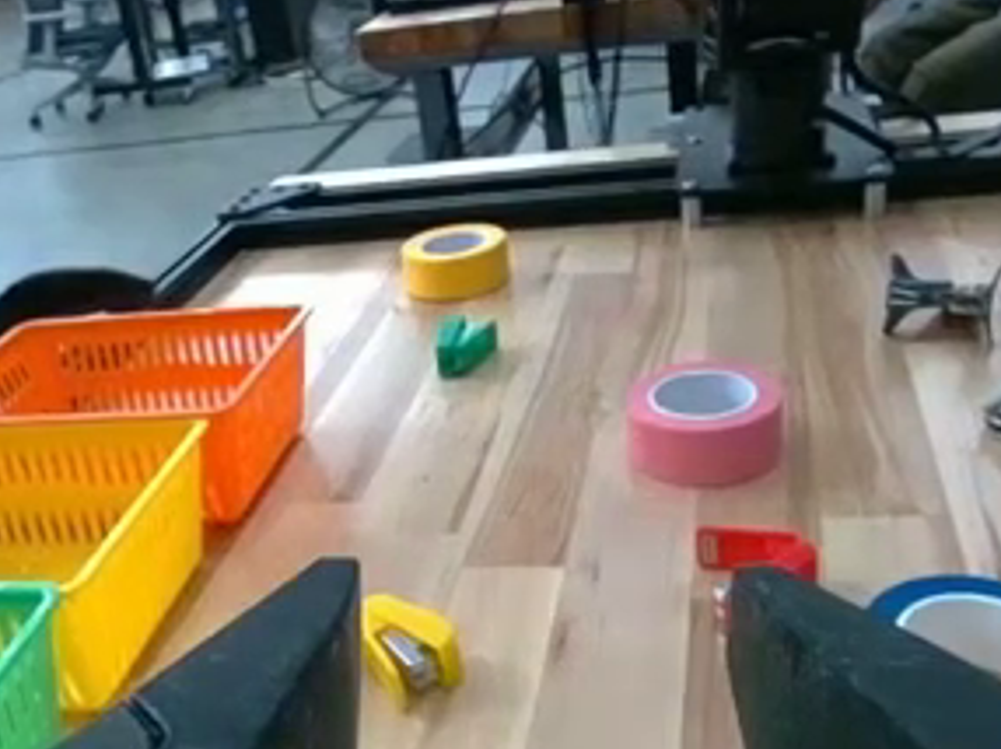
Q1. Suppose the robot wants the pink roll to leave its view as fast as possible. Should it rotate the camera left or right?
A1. Left.

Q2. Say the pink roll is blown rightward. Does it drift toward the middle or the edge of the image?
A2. The edge.

